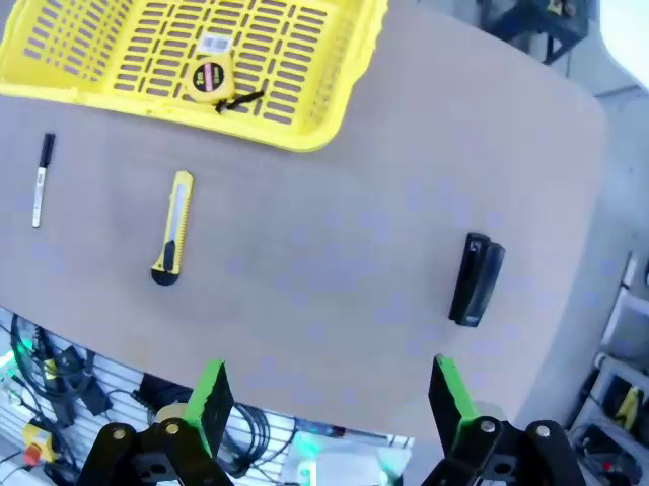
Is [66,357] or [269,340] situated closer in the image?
[269,340]

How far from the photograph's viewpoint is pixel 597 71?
130.8cm

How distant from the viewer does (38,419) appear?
598 mm

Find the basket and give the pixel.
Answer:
[314, 122]

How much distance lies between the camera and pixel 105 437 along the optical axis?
82 mm

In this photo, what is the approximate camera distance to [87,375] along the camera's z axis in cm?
57.5

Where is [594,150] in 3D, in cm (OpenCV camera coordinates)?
(42.0, -16.1, 45.1)

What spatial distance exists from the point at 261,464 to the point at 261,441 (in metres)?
0.055

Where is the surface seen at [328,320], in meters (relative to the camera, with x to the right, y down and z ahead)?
(0.004, 0.085, 0.464)

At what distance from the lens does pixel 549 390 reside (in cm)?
154.5

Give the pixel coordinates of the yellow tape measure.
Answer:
(208, 78)

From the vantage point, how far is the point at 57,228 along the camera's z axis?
425mm

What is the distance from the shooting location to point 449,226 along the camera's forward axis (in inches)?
17.89

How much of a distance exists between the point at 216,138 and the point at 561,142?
478mm

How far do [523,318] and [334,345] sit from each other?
28.1cm

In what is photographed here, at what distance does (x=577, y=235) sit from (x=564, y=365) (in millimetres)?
1465

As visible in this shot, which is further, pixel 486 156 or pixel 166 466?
pixel 486 156

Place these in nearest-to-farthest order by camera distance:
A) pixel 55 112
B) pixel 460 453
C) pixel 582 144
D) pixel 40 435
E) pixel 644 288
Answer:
pixel 460 453 < pixel 55 112 < pixel 582 144 < pixel 40 435 < pixel 644 288

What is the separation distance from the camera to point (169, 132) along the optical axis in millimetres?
417
